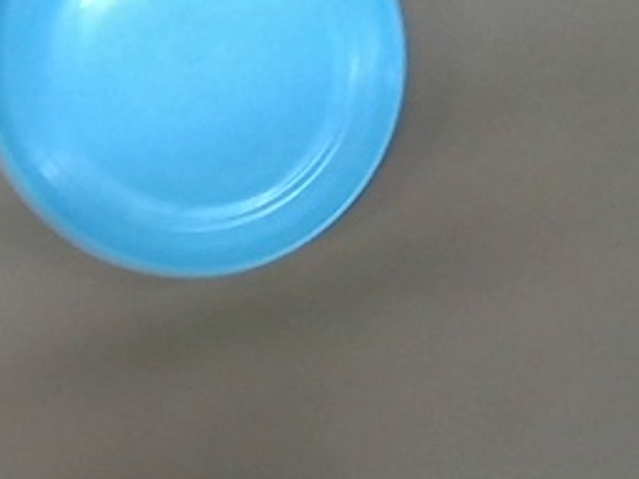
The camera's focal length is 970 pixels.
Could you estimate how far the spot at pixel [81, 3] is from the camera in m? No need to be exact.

0.45

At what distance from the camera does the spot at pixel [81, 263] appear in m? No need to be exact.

0.49

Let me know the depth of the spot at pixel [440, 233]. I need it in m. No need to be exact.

0.51

